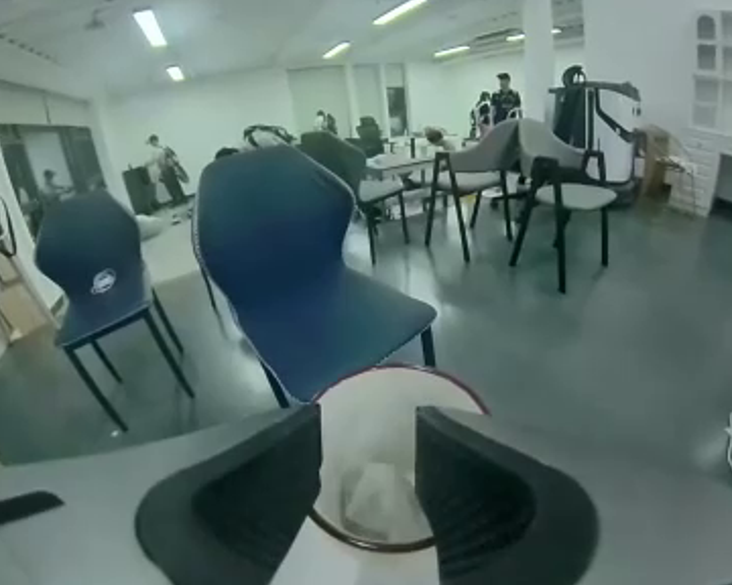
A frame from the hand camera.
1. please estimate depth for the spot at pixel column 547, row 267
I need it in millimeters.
Roughly 1886 millimeters from the viewpoint.
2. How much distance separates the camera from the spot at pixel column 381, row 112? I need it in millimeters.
Somewhere near 6640 millimeters.
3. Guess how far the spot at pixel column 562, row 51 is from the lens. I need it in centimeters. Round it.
Somewhere near 549 centimeters.
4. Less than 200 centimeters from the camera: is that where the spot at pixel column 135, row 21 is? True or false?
False
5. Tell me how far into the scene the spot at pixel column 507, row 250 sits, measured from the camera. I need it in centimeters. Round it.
The spot at pixel column 507, row 250 sits about 213 centimeters away.
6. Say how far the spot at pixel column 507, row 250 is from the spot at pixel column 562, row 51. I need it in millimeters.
It comes to 7475 millimeters.
